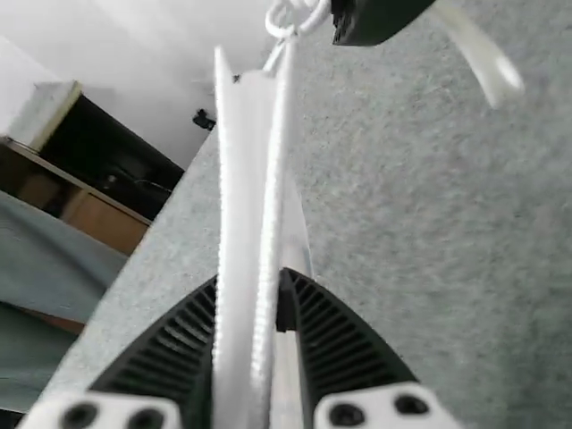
Measure the point at 211,155 to the point at 460,355, straight line. Answer in cm. -> About 43.8 centimeters.
Taking the point at 67,378 as the closer one, how much farther is the point at 155,30? Answer in cm. -> About 107.9 centimeters.
Of the point at 460,355 and the point at 457,137, is the latter farther from the camera? True or false? -> True.
What is the distance between the camera and the point at 430,81? Answer in cm. -> About 39.6 centimeters.
In terms of distance to the camera, which is greater: the point at 568,144 or the point at 211,155? -> The point at 211,155.
Between the point at 67,378 and the point at 430,81, what's the distance? Answer in cm. -> About 54.3 centimeters.
